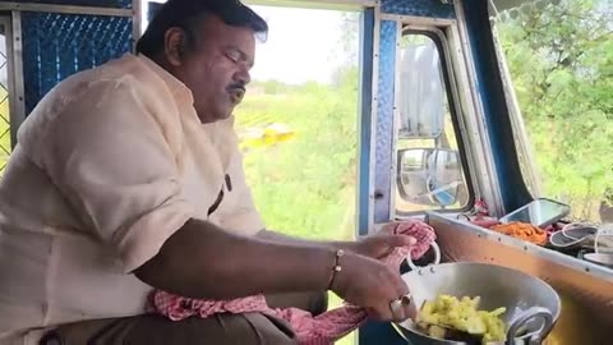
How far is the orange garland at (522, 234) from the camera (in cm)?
218.9
